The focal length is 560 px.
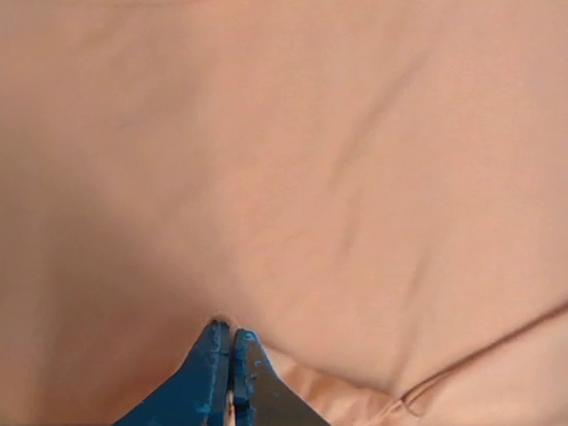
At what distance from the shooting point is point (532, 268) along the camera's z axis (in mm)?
338

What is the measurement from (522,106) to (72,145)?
231mm

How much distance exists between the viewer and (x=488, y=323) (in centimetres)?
32.3

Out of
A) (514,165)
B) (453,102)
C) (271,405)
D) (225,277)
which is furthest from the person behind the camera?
(514,165)

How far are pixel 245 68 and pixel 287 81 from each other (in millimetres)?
19

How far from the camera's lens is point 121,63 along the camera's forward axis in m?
0.190

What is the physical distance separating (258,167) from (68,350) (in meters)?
0.101

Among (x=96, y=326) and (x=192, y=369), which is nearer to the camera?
(x=192, y=369)

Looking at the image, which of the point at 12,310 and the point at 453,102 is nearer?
the point at 12,310

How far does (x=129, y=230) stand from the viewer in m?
0.200

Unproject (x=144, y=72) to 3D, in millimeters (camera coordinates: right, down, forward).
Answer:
(-48, -48, 195)

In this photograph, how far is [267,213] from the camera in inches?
9.08

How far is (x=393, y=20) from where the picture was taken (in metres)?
0.250

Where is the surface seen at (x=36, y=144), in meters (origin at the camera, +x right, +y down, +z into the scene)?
(-0.081, -0.022, 0.178)

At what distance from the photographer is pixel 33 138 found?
17.8 centimetres

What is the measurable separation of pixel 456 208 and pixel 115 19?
0.188 m

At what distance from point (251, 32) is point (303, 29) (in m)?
0.023

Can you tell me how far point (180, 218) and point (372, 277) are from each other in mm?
104

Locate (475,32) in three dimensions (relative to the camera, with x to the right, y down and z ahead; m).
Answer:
(0.089, -0.084, 0.278)

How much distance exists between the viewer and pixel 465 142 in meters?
0.287

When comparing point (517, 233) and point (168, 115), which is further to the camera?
point (517, 233)

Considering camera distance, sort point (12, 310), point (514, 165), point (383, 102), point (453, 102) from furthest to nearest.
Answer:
1. point (514, 165)
2. point (453, 102)
3. point (383, 102)
4. point (12, 310)

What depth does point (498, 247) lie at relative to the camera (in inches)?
12.43
